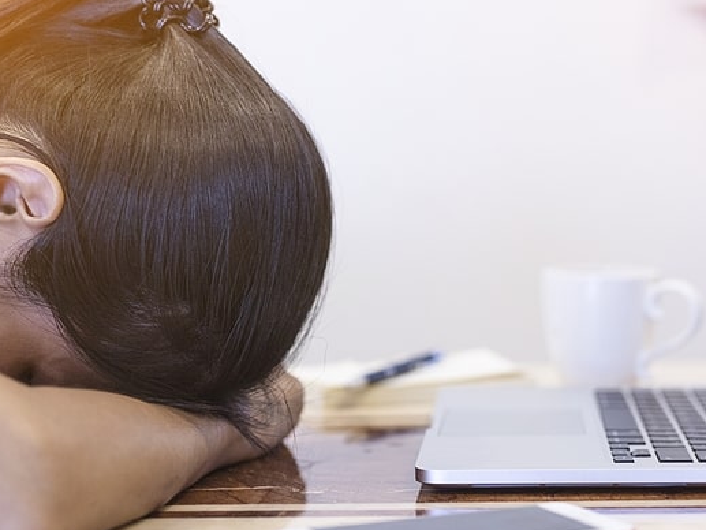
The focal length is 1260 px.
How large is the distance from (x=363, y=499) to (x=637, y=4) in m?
1.05

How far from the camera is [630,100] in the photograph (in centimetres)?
159

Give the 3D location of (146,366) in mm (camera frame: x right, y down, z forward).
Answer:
(-123, 60, 755)

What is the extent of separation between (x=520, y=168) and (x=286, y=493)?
954 millimetres

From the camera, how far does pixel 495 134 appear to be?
5.28ft

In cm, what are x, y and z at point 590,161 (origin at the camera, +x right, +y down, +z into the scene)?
(30, -13, 161)

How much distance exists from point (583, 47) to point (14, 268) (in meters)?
1.01

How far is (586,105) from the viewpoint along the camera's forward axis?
1597mm

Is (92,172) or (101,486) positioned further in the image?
(92,172)

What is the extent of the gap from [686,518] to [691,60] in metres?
1.05

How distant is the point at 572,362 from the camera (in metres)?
1.15

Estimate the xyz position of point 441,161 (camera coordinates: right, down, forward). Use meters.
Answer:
(0.11, -0.13, 1.62)

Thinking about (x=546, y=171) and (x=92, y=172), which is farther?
(x=546, y=171)

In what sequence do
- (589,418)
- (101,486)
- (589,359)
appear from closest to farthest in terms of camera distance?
(101,486)
(589,418)
(589,359)

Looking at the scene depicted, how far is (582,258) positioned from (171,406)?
0.96 meters

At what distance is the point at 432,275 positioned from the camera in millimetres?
1642

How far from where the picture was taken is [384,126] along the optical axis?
1615 millimetres

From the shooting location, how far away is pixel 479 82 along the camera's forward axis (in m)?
1.60

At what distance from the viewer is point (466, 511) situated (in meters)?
0.64

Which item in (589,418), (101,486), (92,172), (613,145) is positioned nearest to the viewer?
(101,486)

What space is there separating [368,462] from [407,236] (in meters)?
0.83

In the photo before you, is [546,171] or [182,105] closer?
[182,105]

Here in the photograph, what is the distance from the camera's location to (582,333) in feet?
3.73
